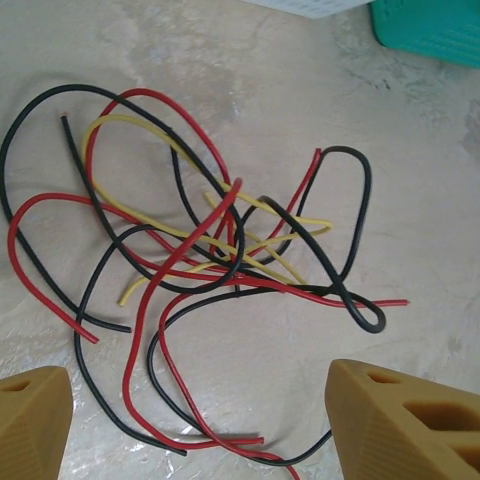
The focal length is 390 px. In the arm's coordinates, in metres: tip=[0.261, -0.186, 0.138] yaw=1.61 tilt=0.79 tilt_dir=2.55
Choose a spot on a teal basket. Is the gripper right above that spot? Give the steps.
Teal basket: at (463, 32)
Where the gripper would land: (72, 336)
Gap right in the image ≈ 0.279 m
Gap up in the image ≈ 0.232 m
Image right, in the arm's axes = (cos(yaw), sin(yaw)) = (cos(1.61), sin(1.61)) = (-0.039, 0.999)
Image up, in the arm's axes = (-sin(yaw), cos(yaw)) = (-0.999, -0.039)
Move = gap right × image right + gap up × image up = 0.279 × (-0.039, 0.999) + 0.232 × (-0.999, -0.039) = (-0.243, 0.270) m
Goal = tip + move = (0.261, -0.186) + (-0.243, 0.270) = (0.018, 0.084) m
Distance to move = √((-0.243)² + 0.270²) = 0.363 m
Lined up (within 0.02 m)? 0.363 ≥ 0.02, so no
